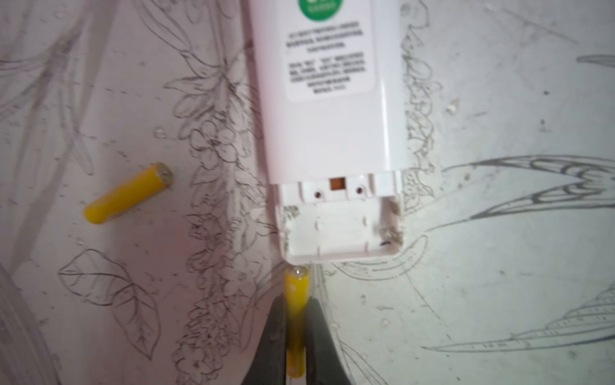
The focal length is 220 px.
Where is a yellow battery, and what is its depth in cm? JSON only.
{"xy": [297, 283], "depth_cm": 8.8}
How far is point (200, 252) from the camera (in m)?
0.11
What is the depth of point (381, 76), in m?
0.08
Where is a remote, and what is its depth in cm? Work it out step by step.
Location: (329, 133)
Edges: (263, 133), (405, 127)
Span in pixels = √((405 − 263)² + (133 − 127)²) = 142 px
Actual span ≈ 5.3 cm
Distance = focal length × actual span / span in pixels = 220 × 5.3 / 142 = 8.2 cm
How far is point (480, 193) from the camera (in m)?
0.09
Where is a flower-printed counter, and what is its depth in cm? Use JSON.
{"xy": [499, 267], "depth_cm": 9.6}
